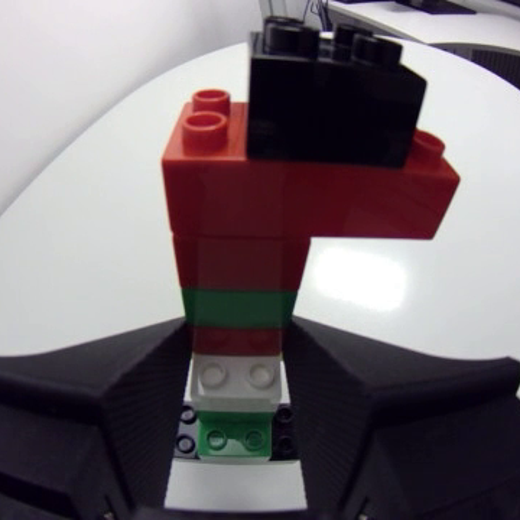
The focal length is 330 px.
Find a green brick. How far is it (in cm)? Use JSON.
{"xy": [241, 309], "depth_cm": 9.0}
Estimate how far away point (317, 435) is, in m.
0.07
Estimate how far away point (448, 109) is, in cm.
44.3
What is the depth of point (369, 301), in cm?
28.0
